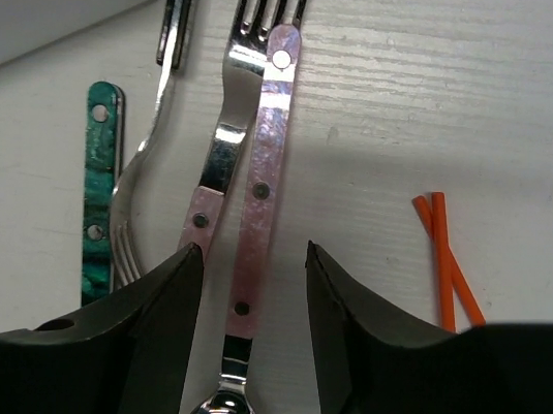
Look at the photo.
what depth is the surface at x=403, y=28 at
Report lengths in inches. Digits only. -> 5.6
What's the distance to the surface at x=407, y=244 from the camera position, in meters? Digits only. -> 0.157
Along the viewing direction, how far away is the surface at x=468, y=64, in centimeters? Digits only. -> 14.4
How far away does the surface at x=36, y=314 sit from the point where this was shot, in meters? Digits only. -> 0.175
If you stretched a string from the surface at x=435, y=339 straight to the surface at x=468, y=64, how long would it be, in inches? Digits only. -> 4.5
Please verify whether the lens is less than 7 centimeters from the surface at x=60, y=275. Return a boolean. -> False
